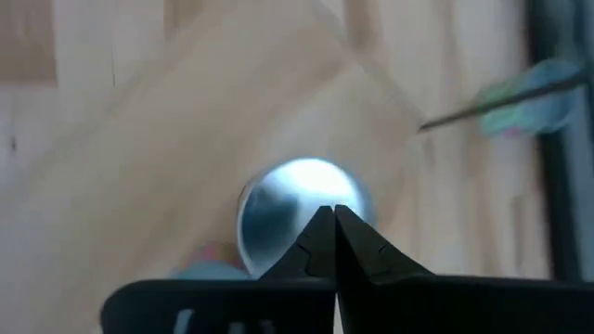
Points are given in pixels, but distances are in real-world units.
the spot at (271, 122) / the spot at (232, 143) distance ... 36 mm
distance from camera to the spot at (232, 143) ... 237 mm
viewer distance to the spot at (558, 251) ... 341 mm
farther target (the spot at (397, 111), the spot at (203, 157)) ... The spot at (397, 111)
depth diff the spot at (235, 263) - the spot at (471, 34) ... -120 mm
